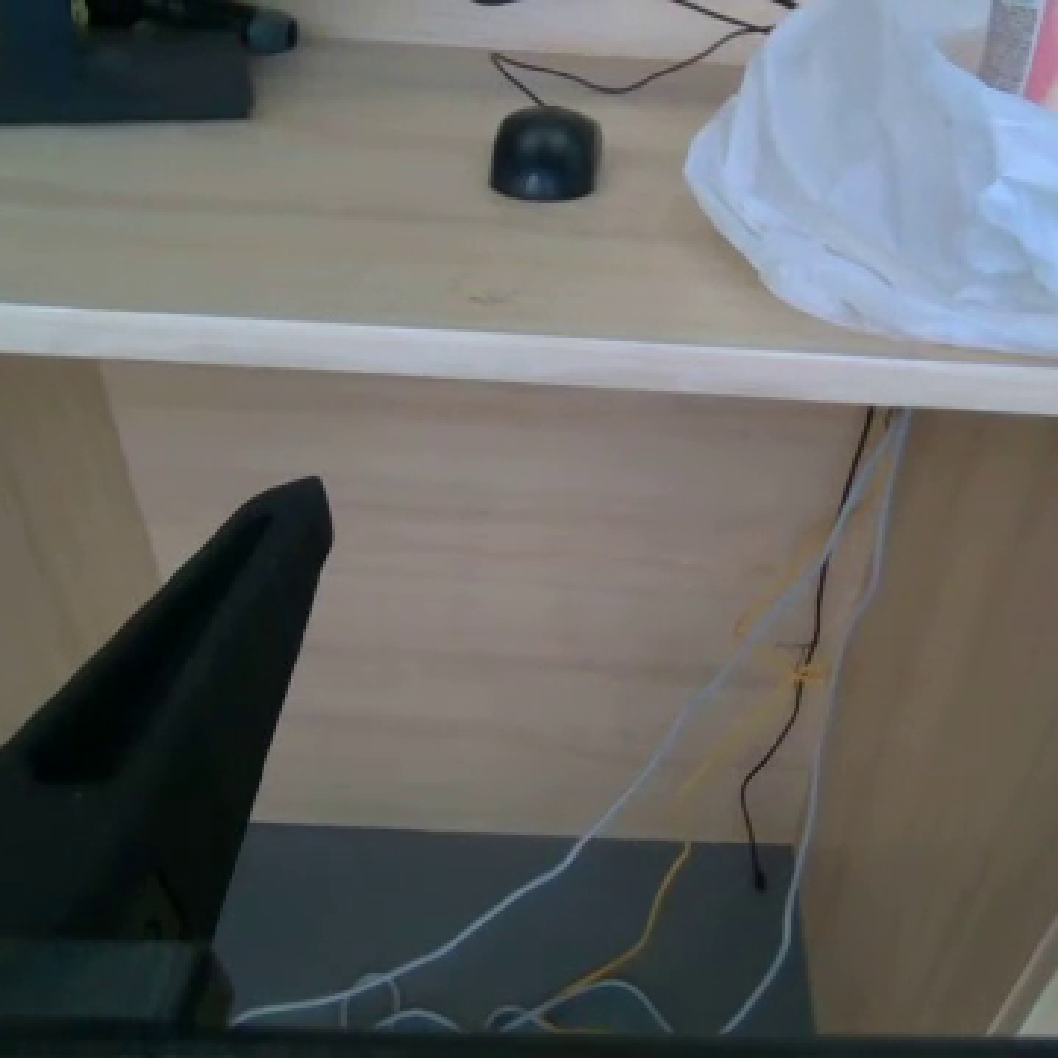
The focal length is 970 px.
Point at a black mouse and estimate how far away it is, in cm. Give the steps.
Location: (548, 151)
Edge pixels: (495, 154), (601, 154)
Size in the image = 601 − 495 = 106 px
Actual size ≈ 4.9 cm
Distance = focal length × actual size ÷ size in the image = 970 × 4.9 ÷ 106 = 44.8 cm
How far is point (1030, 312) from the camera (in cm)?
30.3
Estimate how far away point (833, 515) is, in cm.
90.3
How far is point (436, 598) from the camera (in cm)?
99.0
